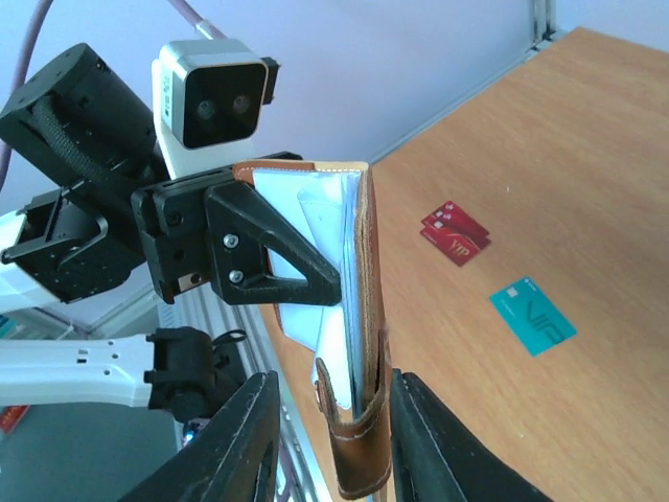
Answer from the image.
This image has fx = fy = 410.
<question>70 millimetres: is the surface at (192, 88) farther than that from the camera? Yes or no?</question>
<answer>Yes</answer>
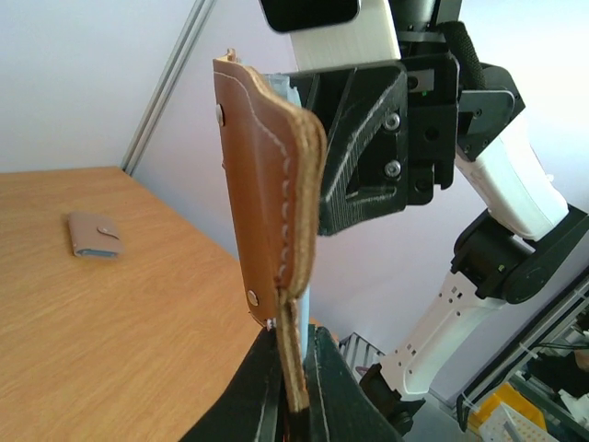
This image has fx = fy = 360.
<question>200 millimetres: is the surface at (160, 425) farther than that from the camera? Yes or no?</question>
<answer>Yes</answer>
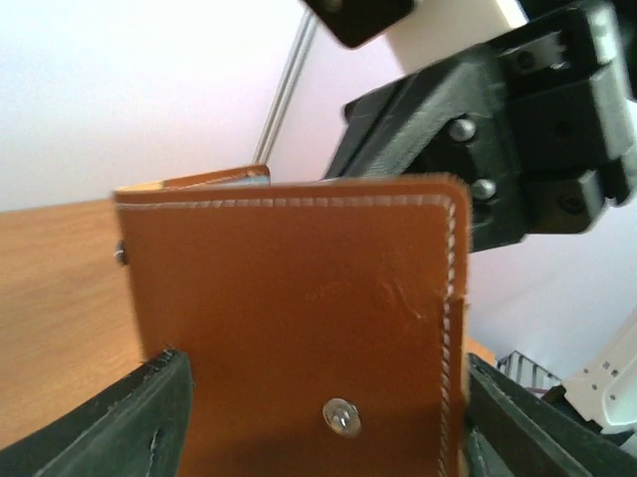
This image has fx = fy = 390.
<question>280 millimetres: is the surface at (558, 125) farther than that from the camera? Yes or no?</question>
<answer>No</answer>
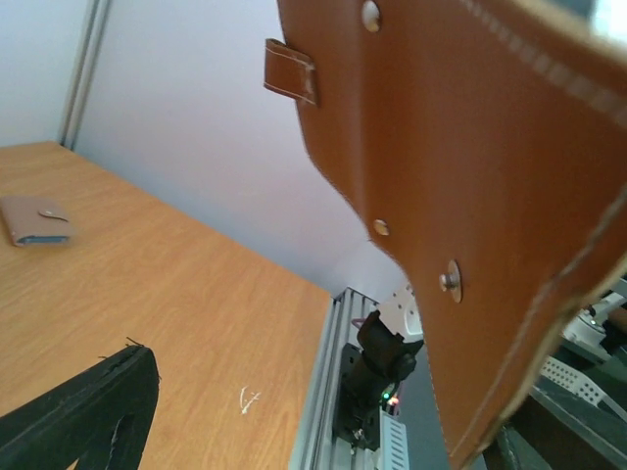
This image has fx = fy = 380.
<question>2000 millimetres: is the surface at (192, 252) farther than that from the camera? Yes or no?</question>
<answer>No</answer>
